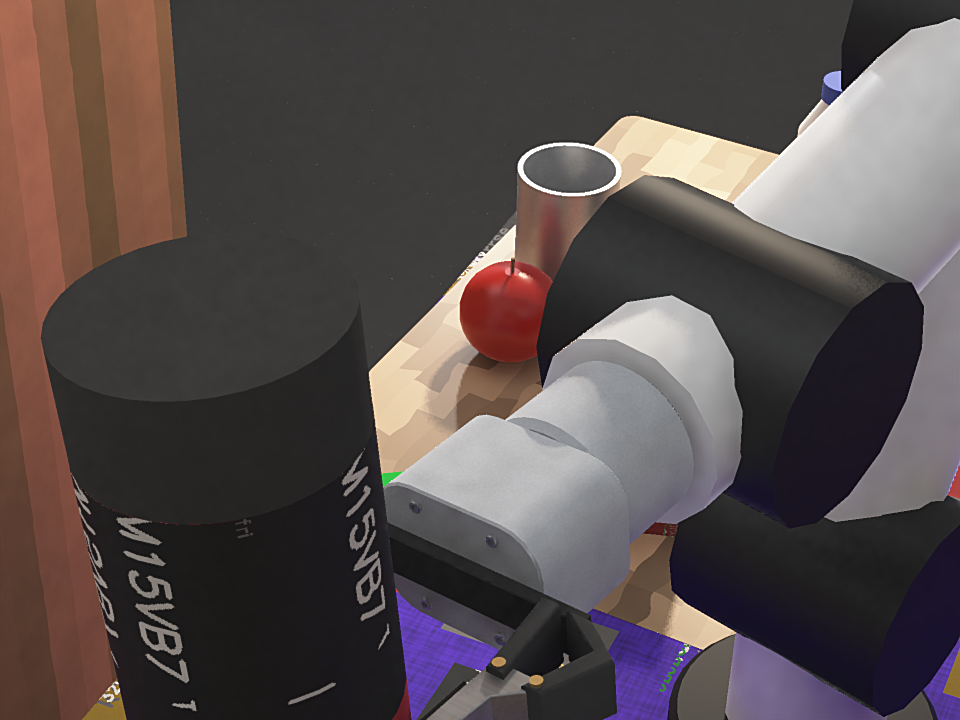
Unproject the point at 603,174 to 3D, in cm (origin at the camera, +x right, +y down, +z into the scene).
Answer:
(8.3, -12.5, 136.3)

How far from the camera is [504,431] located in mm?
720

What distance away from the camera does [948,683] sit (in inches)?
43.17

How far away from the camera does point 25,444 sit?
1.627 meters

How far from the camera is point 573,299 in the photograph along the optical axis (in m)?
0.788

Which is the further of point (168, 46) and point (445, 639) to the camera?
point (168, 46)

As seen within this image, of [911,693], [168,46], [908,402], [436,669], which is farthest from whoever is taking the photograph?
[168,46]

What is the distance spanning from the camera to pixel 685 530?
3.120 ft

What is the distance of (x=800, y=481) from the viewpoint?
2.527 feet

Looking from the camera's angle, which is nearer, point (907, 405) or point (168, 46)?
point (907, 405)

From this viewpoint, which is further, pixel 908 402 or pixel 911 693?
pixel 911 693

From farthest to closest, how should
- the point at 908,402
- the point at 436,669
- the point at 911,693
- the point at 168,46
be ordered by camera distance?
the point at 168,46
the point at 436,669
the point at 911,693
the point at 908,402

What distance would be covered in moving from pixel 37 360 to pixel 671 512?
3.096 feet

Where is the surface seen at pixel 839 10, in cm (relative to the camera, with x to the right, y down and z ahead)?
(61.2, -59.5, 344.2)

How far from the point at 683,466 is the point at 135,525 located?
9.97 inches

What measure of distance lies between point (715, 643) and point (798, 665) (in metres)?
0.121

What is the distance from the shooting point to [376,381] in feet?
4.282

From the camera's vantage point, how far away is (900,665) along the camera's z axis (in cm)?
92.6

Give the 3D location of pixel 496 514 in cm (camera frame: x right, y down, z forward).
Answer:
(0.6, 5.2, 68.0)

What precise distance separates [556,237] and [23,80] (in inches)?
17.17

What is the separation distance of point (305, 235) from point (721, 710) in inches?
73.84

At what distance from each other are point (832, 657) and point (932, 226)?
0.715 ft

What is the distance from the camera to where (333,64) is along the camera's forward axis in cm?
324.4
